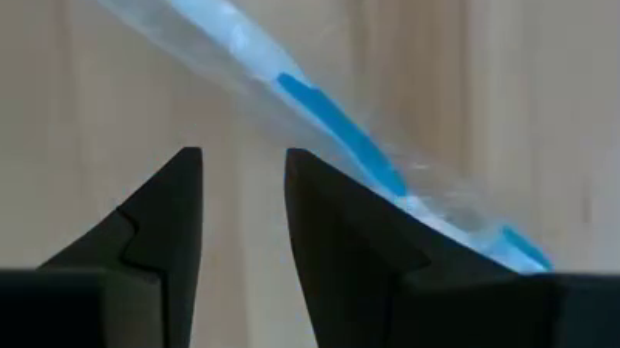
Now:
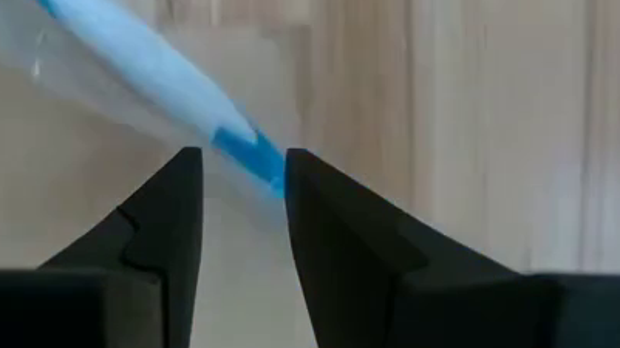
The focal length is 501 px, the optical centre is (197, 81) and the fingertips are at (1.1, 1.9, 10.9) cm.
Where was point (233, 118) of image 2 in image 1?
[294, 67]
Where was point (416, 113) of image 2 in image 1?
[469, 61]
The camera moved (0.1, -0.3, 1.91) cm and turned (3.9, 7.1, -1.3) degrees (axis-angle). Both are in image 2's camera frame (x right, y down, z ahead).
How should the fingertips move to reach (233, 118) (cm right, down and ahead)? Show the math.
Same point in image 1: (294, 67)
Lens distortion: small, but the parallax is too slight for a reliable depth
Estimated depth ≈ 11.8 cm
Right of the camera = (x − centre x) × depth / focal length = (233 − 197) × 11.8 / 501 = 0.8 cm
Down from the camera = (y − centre y) × depth / focal length = (118 − 81) × 11.8 / 501 = 0.9 cm
From the fingertips = (right, down, depth) − fingertips = (0.8, 0.9, 11.8) − (1.1, 1.9, 10.9) = (-0.3, -1.0, 0.9) cm
Would the fingertips close on that exact spot? maybe
